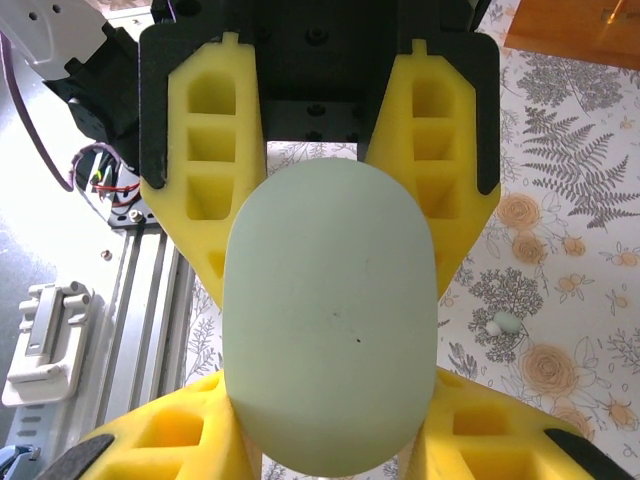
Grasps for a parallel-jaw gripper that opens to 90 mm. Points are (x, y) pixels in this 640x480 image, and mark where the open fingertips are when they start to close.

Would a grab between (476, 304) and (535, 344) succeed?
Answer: Yes

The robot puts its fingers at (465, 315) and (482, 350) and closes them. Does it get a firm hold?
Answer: No

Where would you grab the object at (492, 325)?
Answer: [[492, 302], [508, 347]]

